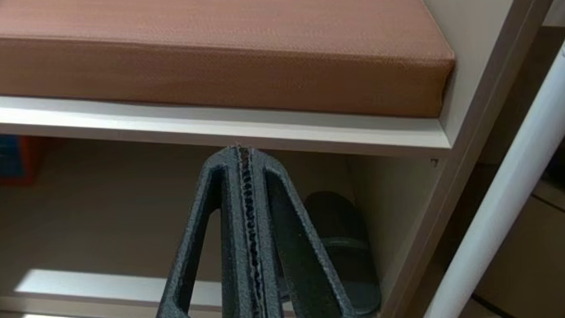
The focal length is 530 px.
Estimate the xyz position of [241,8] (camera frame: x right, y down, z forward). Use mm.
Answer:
(-56, -193, 695)

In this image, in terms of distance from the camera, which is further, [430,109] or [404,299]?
[404,299]

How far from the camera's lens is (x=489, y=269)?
985 mm

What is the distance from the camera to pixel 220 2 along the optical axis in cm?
70.3

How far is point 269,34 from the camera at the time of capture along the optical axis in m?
0.648

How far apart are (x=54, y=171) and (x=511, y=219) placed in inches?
32.83

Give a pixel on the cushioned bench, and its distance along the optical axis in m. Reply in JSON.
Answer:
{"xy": [188, 2], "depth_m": 0.694}

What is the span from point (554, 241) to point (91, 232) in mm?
773

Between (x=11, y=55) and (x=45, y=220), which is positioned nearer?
(x=11, y=55)

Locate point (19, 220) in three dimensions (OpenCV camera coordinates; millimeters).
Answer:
(-503, 117, 932)

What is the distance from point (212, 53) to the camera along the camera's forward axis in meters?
0.629

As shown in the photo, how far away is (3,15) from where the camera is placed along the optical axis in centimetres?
62.0

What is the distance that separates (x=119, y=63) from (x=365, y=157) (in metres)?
0.543

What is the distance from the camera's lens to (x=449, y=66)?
26.12 inches

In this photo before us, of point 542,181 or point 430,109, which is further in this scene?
point 542,181

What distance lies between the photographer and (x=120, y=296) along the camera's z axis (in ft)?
2.798

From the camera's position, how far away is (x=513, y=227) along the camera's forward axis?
0.920 metres

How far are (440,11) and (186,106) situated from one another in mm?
346
